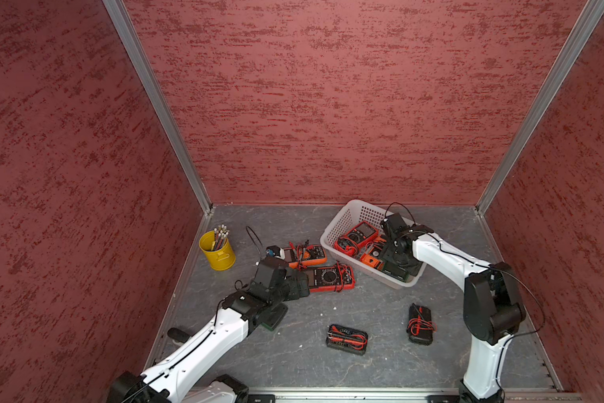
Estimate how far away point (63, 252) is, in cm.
60.4
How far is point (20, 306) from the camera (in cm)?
51.9
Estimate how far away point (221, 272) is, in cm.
102.5
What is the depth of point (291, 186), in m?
1.192
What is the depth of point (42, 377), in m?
0.558
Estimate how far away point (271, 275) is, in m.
0.623
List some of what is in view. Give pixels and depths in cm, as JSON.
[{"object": "yellow metal pen cup", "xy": [223, 259], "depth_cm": 97.2}, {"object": "pens in cup", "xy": [221, 232], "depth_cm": 91.2}]
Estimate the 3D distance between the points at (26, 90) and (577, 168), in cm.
126.6
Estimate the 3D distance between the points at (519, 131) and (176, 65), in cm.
111.1
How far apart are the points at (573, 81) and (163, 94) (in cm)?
121.0
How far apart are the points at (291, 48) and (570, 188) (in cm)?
87.4
